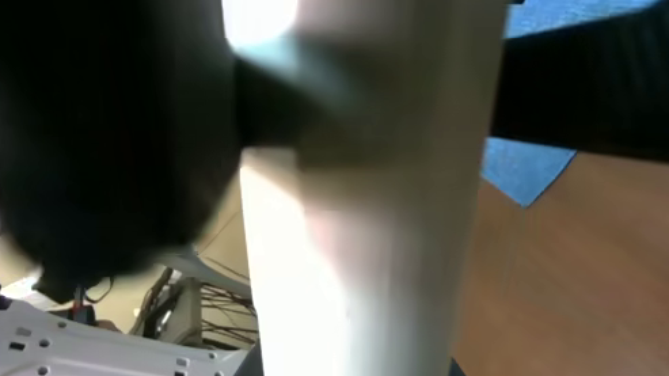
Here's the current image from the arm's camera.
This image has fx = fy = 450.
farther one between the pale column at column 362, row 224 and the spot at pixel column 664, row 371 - the spot at pixel column 664, row 371
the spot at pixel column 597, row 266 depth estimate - 35 cm
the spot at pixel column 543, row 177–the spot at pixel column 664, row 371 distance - 20 cm
